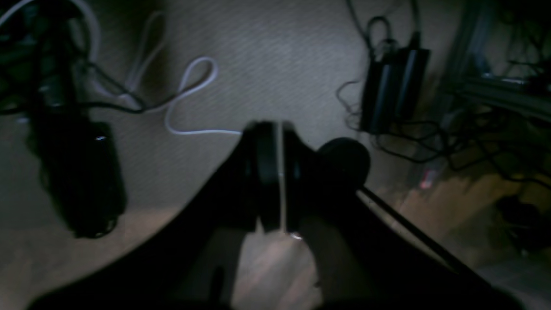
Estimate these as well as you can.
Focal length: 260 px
nearer to lens (pixel (296, 102) / pixel (175, 121)): pixel (175, 121)
Euclidean distance pixel (148, 152) to pixel (317, 24): 0.257 m
lens-to-pixel (317, 24) distance: 0.326 m
pixel (181, 170) / pixel (296, 102) distance: 0.177 m
Distance (pixel (258, 74), pixel (224, 31)): 0.061 m
